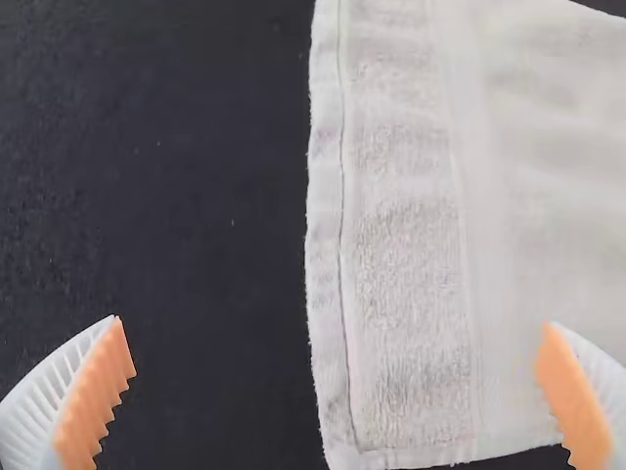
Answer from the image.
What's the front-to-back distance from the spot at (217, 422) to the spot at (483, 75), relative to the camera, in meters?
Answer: 0.080 metres
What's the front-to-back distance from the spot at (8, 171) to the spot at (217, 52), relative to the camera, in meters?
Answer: 0.040 metres
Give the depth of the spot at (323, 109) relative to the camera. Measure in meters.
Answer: 0.234 metres
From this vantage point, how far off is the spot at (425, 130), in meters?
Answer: 0.242 metres
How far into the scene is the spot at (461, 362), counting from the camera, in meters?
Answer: 0.209 metres
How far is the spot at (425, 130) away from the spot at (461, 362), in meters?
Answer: 0.106 metres
